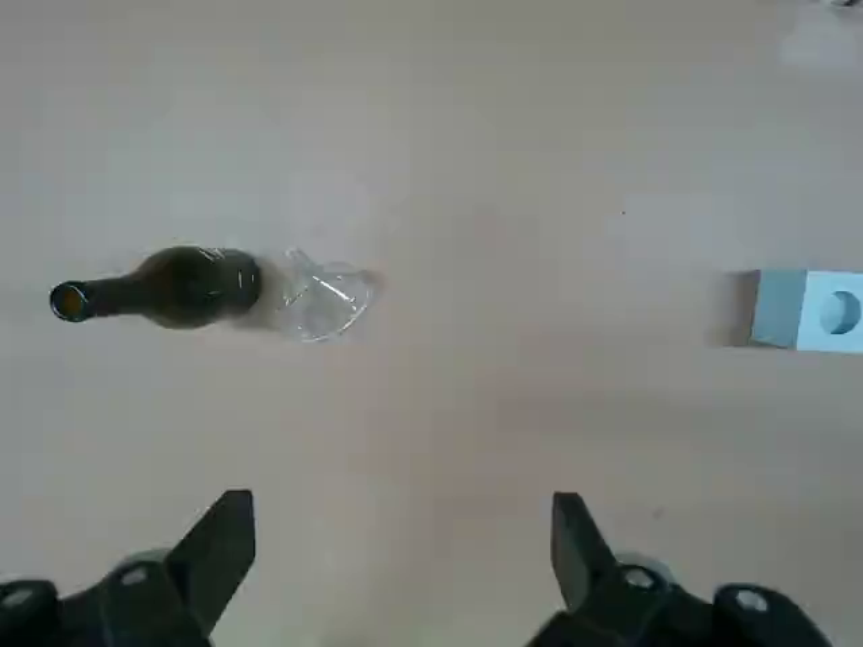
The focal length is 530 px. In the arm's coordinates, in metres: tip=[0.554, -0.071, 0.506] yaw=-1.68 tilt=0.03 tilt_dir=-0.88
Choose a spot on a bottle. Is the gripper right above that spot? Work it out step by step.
Bottle: pixel (159, 286)
Spot straight below the gripper: (424, 329)
Gap right in the picture ≈ -0.232 m
Gap up in the picture ≈ 0.061 m
Picture right, in the arm's axes = (cos(yaw), sin(yaw)) = (cos(-1.68), sin(-1.68)) = (-0.109, -0.994)
Picture up, in the arm's axes = (-sin(yaw), cos(yaw)) = (0.994, -0.109)
Move = gap right * picture right + gap up * picture up = -0.232 * (-0.109, -0.994) + 0.061 * (0.994, -0.109) = (0.086, 0.224) m
New position = tip + move = (0.554, -0.071) + (0.086, 0.224) = (0.640, 0.153) m
Distance to move = sqrt(0.086^2 + 0.224^2) = 0.240 m
Lined up (within 0.02 m)? 0.240 >= 0.02, so no
